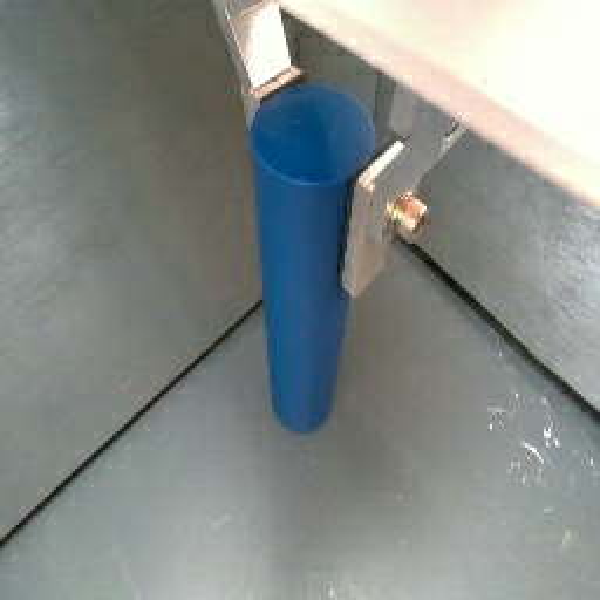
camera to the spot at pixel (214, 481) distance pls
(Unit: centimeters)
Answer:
21.6
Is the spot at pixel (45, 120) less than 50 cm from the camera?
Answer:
Yes
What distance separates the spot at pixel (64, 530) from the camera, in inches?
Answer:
8.1
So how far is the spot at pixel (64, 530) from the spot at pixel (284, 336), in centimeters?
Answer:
15.4
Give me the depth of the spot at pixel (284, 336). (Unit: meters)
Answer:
0.174
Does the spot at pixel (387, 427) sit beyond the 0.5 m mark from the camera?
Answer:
No
